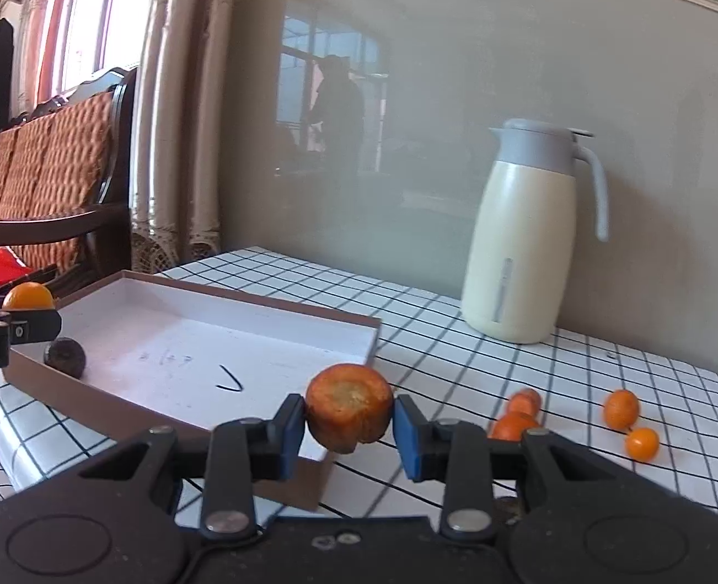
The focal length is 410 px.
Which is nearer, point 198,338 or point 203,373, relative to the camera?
point 203,373

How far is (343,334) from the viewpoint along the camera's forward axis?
1.387 ft

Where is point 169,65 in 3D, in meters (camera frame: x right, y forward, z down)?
(-0.361, 0.642, -0.440)

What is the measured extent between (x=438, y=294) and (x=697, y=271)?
428mm

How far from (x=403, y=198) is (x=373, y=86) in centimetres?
20.1

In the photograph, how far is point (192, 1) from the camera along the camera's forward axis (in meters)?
0.612

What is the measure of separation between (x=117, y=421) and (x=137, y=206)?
63.2cm

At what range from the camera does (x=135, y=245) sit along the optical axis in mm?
778

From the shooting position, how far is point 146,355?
37.3cm

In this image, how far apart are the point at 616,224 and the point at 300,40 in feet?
2.068

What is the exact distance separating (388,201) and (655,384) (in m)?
0.492

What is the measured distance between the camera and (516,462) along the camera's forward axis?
84mm

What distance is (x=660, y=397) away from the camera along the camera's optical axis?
38.4cm

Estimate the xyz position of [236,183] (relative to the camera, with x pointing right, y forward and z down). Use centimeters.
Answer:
(-25.4, 81.2, -22.7)

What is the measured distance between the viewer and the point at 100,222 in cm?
75.8

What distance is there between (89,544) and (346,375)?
10.2cm

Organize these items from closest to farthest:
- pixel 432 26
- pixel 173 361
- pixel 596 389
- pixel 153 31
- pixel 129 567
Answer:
pixel 129 567 < pixel 173 361 < pixel 596 389 < pixel 432 26 < pixel 153 31

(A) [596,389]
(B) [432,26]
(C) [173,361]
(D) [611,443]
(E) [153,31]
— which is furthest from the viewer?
(E) [153,31]

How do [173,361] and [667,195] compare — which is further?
[667,195]

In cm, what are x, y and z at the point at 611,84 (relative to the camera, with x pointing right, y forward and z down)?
(36.3, 45.3, -30.1)

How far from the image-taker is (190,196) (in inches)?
29.88

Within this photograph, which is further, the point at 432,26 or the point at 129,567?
the point at 432,26

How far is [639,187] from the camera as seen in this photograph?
1.553 feet
